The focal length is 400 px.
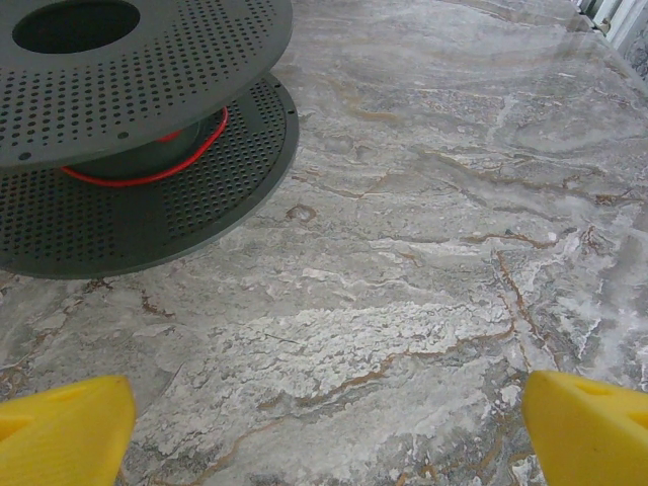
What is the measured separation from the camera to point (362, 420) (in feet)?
0.466

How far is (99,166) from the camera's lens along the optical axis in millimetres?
199

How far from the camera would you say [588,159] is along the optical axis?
0.746ft

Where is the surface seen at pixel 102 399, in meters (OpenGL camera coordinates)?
(-0.047, -0.033, -0.083)

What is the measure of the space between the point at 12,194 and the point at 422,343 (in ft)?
0.696

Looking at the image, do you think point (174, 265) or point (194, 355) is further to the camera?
point (174, 265)

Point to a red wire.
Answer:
[154,179]

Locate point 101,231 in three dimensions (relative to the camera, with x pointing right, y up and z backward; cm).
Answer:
(-10.7, 0.6, -18.8)

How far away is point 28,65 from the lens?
15.9cm

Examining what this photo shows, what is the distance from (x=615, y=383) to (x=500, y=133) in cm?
15.1

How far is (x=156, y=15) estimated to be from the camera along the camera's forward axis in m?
0.182

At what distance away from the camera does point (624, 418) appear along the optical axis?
0.223 feet

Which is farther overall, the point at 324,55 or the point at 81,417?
the point at 324,55

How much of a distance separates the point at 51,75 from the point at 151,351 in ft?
0.379

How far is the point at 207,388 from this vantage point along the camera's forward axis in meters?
0.148

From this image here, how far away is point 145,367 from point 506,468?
5.36 inches

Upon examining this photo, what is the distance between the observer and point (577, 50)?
30.2 centimetres
